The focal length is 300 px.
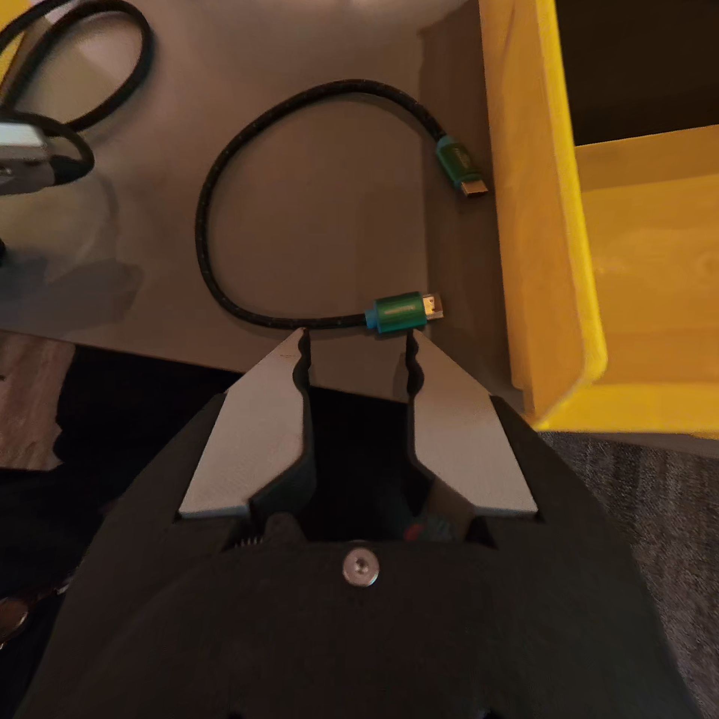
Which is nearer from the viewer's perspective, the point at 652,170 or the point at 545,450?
the point at 545,450

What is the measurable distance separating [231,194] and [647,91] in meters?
0.238

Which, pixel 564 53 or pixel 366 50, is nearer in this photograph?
pixel 564 53

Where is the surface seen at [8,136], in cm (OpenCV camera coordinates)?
(-15.2, -9.6, 13.0)

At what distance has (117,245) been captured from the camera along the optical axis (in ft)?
0.763

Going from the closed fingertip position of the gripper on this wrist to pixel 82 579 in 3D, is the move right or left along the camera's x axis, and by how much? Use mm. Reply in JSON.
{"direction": "left", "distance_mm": 47}

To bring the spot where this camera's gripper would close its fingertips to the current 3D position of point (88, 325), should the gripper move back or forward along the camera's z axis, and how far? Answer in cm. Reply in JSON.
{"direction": "forward", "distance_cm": 7.3}

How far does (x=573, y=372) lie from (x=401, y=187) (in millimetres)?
167

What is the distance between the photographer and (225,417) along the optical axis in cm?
8.4

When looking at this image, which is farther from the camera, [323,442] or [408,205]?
[323,442]

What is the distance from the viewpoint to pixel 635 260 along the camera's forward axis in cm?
15.3

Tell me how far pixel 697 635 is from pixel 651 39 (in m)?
1.132

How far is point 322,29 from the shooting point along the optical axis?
225mm

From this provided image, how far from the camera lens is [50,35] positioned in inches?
11.34

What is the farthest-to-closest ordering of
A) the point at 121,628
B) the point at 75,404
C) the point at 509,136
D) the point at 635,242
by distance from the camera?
the point at 75,404 → the point at 635,242 → the point at 509,136 → the point at 121,628

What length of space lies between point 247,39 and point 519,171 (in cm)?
26.9

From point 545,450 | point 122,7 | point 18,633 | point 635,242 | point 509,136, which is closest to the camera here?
point 545,450

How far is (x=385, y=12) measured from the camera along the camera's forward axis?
0.704 feet

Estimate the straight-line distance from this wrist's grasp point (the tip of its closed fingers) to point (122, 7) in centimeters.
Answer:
38.2

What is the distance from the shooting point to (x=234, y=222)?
0.699 ft

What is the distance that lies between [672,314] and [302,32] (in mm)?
308

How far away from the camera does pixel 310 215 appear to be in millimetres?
201

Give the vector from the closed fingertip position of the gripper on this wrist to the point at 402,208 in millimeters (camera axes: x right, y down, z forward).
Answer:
(27, -80, 35)

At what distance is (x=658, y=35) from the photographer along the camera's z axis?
12.2 centimetres

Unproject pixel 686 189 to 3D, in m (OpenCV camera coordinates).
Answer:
(0.166, -0.086, 0.153)

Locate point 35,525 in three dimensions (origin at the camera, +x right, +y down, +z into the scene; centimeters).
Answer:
(-25.0, 12.9, 23.3)

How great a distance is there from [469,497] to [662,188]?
7.85 inches
